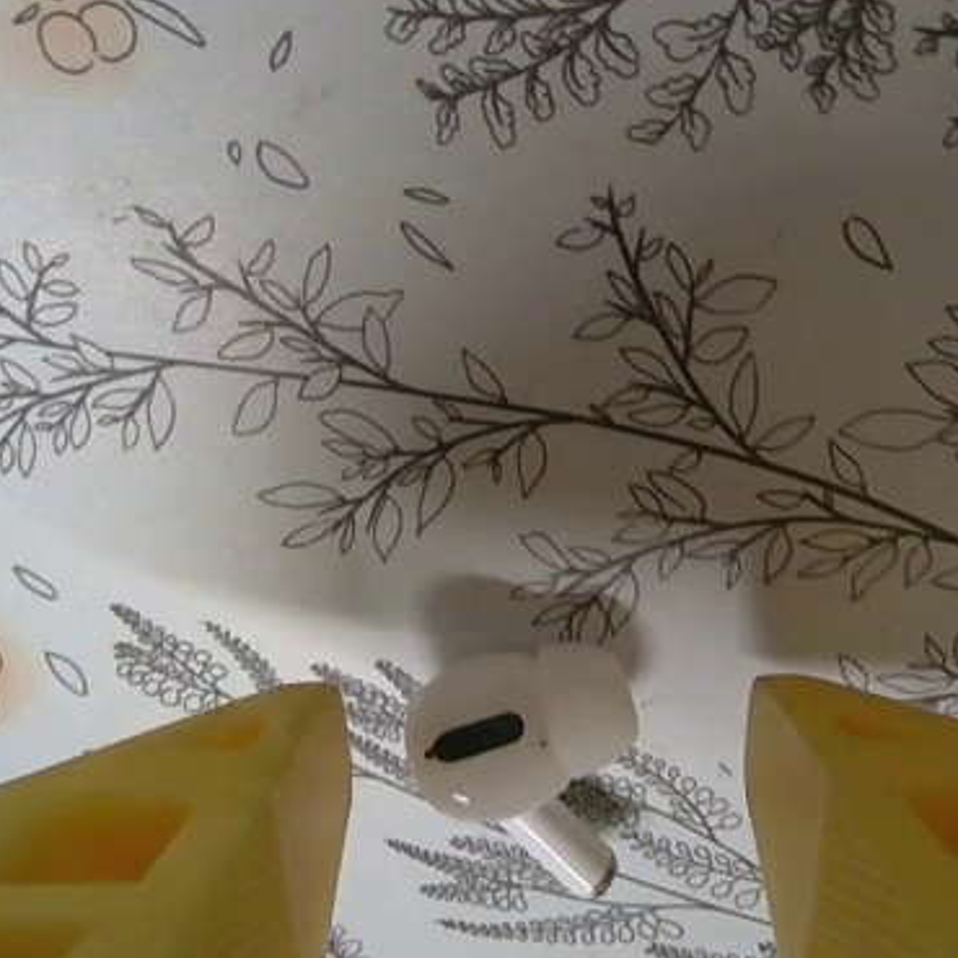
The gap between the jaw tips and the earbud is about 0.004m.
